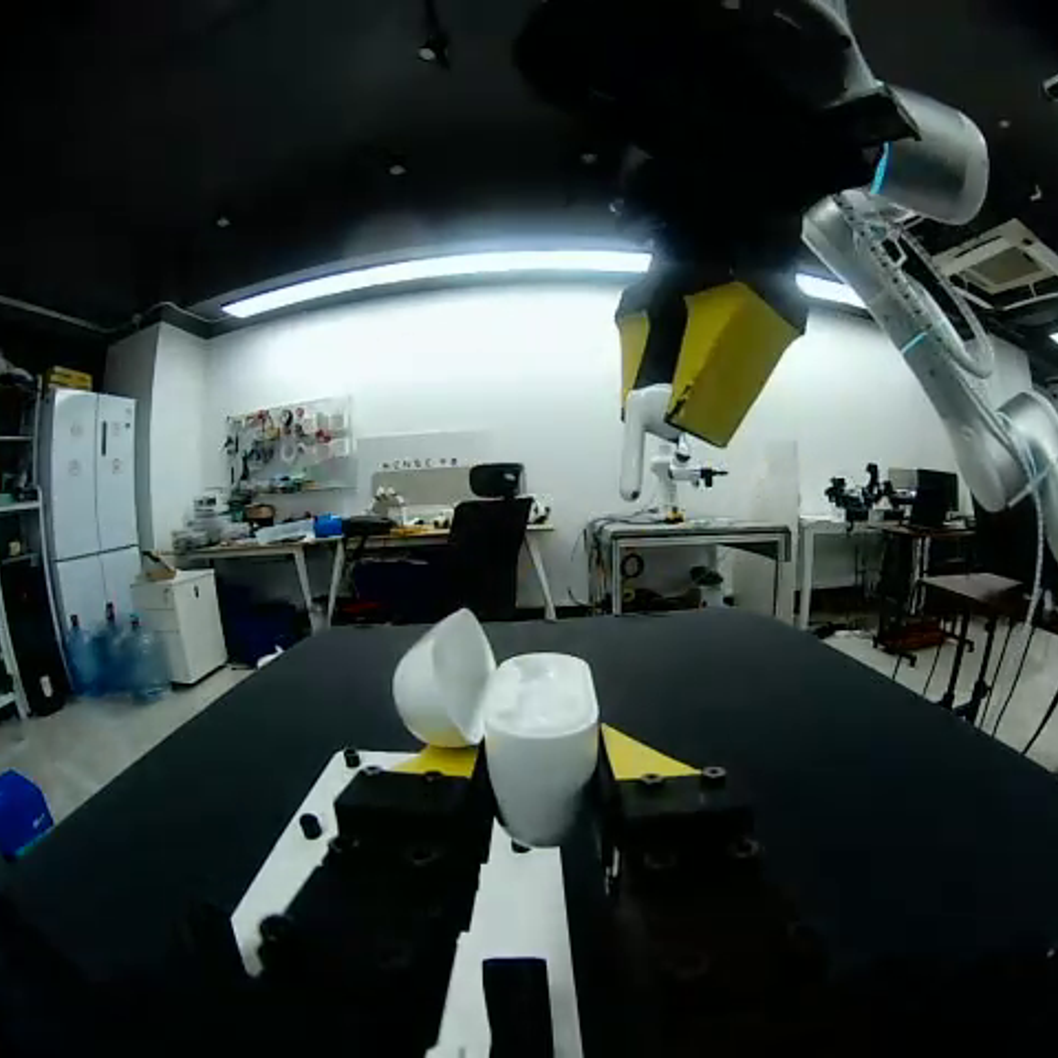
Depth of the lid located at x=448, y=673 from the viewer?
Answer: 10.7 cm
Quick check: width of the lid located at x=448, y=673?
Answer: 2.3 cm
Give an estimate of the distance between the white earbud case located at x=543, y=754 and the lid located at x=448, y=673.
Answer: 3.1 cm
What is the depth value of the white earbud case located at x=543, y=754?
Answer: 9.1 cm
